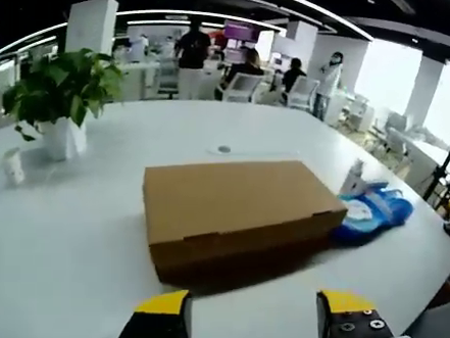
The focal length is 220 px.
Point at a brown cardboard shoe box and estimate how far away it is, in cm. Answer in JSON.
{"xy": [222, 220], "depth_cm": 25.6}
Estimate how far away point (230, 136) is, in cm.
69.7
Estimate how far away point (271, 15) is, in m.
5.054
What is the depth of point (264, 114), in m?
1.005
